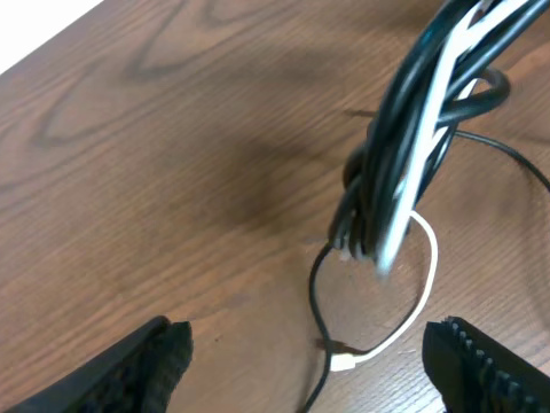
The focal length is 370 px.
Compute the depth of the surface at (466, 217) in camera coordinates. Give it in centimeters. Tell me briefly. The surface at (466, 217) sits 27.5 cm from the camera.
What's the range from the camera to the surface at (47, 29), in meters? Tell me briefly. Looking through the camera, the surface at (47, 29) is about 0.408 m away.
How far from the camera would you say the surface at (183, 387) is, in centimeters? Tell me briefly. Relative to the camera, the surface at (183, 387) sits at a depth of 29.5 cm.
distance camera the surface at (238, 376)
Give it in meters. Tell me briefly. The distance between the lens and the surface at (238, 376) is 0.287 m.
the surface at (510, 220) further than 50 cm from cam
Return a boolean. false
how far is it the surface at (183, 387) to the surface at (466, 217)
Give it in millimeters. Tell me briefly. The distance of the surface at (183, 387) from the surface at (466, 217) is about 256 mm.
